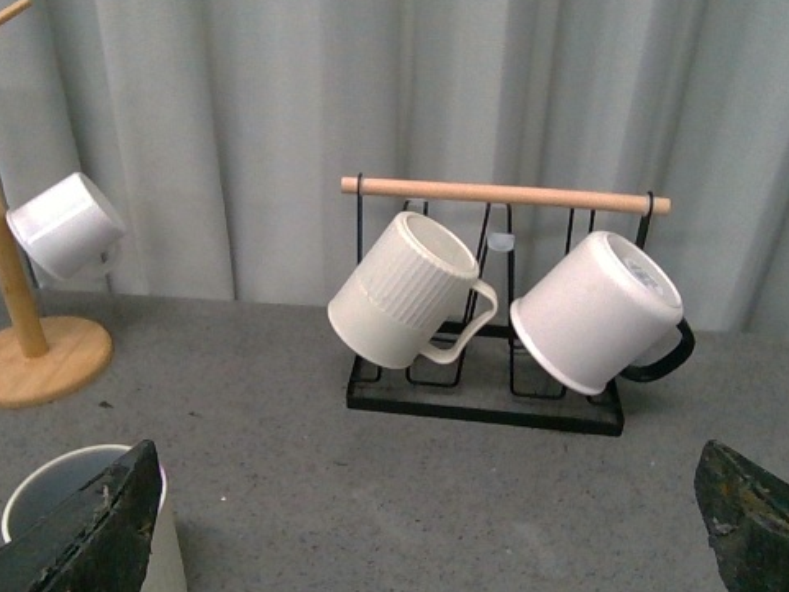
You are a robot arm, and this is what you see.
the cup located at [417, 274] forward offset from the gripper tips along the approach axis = 33 cm
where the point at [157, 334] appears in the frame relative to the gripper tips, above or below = above
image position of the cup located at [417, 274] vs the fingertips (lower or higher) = higher
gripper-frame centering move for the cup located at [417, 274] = 3 cm right, 14 cm down
